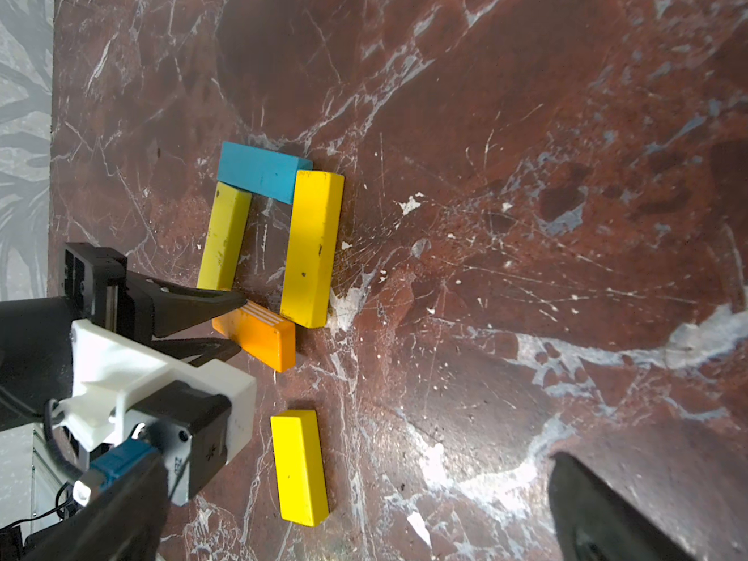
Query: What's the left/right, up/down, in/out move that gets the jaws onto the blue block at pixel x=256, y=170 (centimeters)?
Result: left 7.3, up 1.4 and forward 20.6
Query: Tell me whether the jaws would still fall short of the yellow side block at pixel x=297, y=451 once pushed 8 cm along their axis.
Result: Yes
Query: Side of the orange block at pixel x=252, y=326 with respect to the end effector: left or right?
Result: left
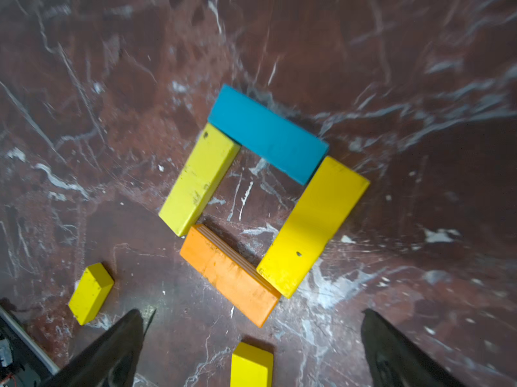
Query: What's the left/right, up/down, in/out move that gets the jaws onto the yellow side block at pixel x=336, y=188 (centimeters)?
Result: right 5.3, up 3.0 and forward 6.3
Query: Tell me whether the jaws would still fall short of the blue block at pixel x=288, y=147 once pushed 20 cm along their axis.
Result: No
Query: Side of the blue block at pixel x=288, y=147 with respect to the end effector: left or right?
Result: right
